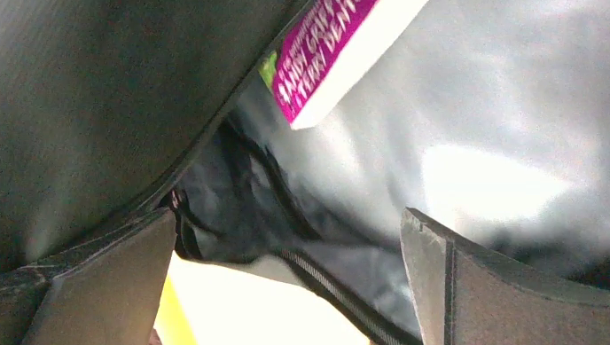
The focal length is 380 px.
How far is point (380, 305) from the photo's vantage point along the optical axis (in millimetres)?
218

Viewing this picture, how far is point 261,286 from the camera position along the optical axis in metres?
0.45

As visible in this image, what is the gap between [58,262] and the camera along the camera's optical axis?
3.49 inches

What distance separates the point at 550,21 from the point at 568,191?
0.247 ft

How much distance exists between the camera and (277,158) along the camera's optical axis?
300 millimetres

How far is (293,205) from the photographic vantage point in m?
0.29

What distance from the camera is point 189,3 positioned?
13.2 cm

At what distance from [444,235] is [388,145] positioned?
0.12 m

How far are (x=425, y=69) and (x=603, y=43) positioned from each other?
0.249 ft

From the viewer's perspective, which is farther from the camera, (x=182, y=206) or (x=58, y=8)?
(x=182, y=206)

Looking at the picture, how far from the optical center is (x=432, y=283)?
0.367 feet

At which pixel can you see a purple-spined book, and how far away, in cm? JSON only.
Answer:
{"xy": [347, 27], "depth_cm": 20.0}

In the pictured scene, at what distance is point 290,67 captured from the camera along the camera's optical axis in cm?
24.0

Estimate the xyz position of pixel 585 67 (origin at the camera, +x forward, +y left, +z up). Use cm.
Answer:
(15.6, -11.6, 4.3)

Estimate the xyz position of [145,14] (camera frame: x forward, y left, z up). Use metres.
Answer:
(0.123, 0.052, 0.052)

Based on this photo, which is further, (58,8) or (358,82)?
(358,82)

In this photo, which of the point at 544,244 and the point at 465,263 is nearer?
the point at 465,263

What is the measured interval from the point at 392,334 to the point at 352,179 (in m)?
0.10
